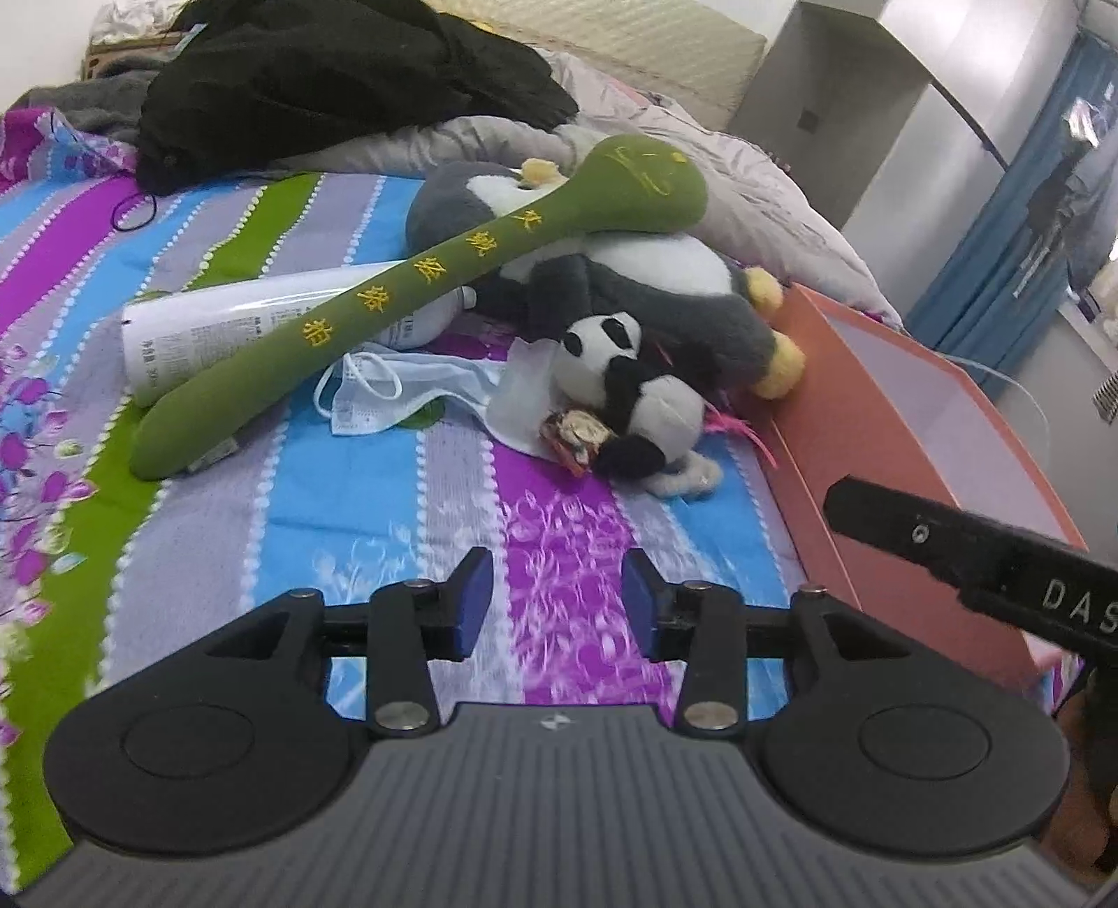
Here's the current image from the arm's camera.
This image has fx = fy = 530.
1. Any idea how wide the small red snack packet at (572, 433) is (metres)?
0.037m
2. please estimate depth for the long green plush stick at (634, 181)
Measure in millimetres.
344mm
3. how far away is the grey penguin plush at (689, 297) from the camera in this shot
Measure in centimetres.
34.2cm
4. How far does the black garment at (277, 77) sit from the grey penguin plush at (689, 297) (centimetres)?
42.9cm
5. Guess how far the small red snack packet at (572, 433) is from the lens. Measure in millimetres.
305mm
